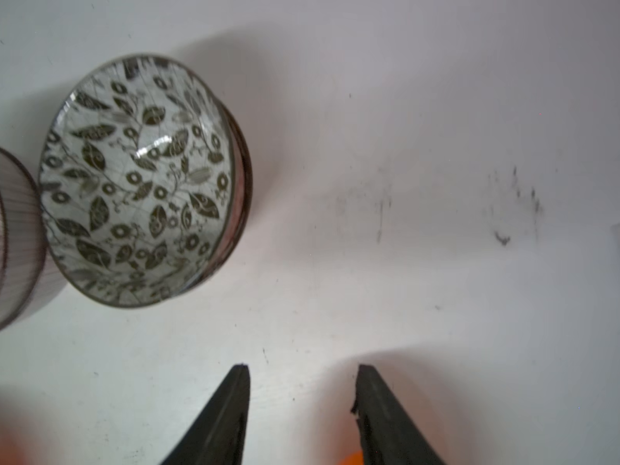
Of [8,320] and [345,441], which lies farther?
[345,441]

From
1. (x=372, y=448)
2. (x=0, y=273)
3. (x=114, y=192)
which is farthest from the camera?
(x=114, y=192)

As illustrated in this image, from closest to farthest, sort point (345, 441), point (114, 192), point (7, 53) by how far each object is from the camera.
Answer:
point (114, 192) < point (345, 441) < point (7, 53)

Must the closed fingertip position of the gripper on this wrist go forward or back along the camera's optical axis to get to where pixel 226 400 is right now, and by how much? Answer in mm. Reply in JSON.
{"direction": "back", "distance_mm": 19}

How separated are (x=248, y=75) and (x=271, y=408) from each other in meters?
0.229

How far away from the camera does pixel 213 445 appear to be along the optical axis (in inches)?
2.58

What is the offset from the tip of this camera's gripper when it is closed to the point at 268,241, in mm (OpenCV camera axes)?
(-26, -44, 94)

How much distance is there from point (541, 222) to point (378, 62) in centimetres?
14.7

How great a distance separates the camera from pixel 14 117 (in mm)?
209

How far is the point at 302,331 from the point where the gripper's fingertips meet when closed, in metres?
0.092

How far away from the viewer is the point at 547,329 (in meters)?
0.175

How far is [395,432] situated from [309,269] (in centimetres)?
12.5

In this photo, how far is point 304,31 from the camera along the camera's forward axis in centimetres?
19.1

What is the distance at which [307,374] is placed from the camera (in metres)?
0.185

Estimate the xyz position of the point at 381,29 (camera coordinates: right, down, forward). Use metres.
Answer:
(0.050, -0.134, 0.187)

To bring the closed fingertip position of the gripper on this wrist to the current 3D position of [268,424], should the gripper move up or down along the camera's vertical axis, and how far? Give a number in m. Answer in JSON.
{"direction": "down", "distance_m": 0.079}

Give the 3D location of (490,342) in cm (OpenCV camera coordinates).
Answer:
(11.7, 6.7, 17.6)

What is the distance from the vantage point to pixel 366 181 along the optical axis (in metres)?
0.185

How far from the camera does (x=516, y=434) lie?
0.174 metres

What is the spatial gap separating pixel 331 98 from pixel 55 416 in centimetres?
31.8

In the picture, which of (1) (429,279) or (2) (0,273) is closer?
(2) (0,273)

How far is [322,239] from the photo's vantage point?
0.187m

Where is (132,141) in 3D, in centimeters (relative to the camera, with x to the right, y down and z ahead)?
(-11.4, -5.4, 16.1)

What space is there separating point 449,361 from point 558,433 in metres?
0.075

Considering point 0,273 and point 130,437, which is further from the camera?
point 130,437

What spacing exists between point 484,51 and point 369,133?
0.298 feet

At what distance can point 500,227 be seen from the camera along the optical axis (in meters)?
0.178
